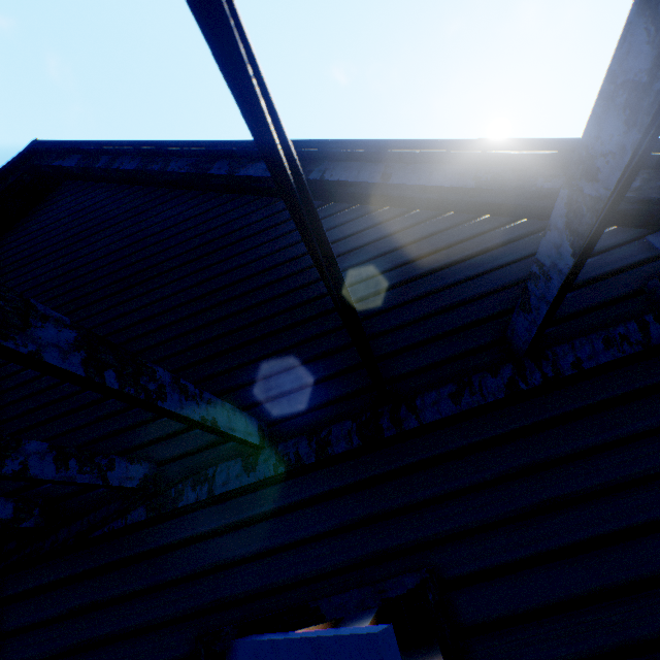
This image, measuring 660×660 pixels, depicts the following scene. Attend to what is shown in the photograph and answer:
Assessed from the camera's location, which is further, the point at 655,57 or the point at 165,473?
the point at 165,473

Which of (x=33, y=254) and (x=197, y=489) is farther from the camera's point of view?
(x=33, y=254)

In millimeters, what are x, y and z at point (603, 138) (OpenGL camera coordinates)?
(699, 489, -843)

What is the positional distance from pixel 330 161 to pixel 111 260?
8.31 feet

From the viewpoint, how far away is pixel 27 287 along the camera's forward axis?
3668 millimetres

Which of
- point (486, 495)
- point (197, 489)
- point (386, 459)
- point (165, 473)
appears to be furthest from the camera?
point (165, 473)

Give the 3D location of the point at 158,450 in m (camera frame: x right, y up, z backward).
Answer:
(-1.16, -0.81, -2.24)

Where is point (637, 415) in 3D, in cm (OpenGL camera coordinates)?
(149, -41, -160)

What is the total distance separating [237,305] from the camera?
2664 millimetres

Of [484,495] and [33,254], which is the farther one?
[33,254]

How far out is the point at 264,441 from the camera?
198cm

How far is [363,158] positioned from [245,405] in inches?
76.6

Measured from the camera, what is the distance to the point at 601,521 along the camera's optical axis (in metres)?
1.46

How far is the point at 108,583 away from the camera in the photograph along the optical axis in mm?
1911

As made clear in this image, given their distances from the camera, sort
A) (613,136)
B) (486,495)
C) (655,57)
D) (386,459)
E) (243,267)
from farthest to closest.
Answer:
(243,267) → (386,459) → (486,495) → (613,136) → (655,57)

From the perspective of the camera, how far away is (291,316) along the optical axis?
246cm

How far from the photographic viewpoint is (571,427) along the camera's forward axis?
1650mm

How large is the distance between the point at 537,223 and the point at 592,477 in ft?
5.27

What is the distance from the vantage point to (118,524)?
2.01 metres

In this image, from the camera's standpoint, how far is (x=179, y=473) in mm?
2111

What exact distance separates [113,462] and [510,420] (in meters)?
2.21

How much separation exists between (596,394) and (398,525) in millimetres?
1210

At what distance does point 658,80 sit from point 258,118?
0.82m
